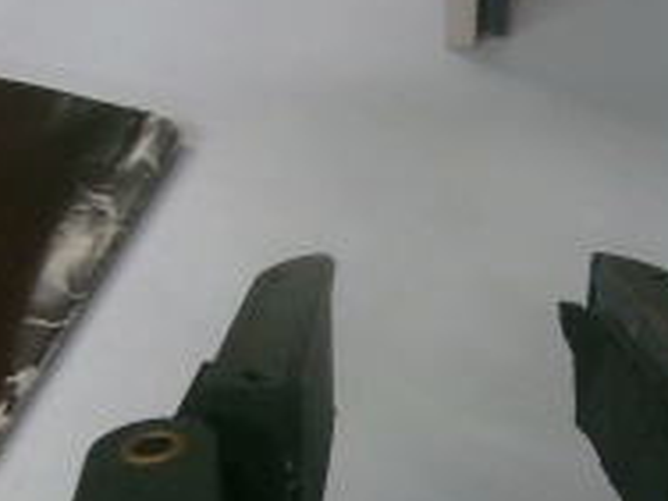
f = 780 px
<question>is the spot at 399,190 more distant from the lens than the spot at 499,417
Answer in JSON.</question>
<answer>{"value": true}</answer>
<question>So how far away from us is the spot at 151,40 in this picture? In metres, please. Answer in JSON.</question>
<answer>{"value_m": 0.217}</answer>
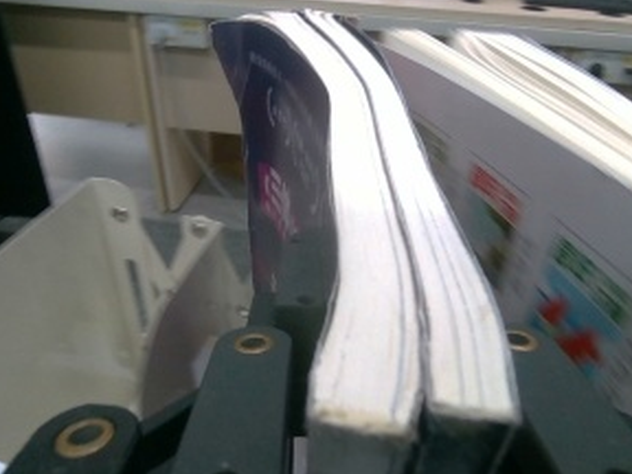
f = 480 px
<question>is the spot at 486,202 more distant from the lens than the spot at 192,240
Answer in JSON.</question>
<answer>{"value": false}</answer>
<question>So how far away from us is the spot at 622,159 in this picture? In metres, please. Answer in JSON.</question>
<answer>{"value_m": 0.087}</answer>
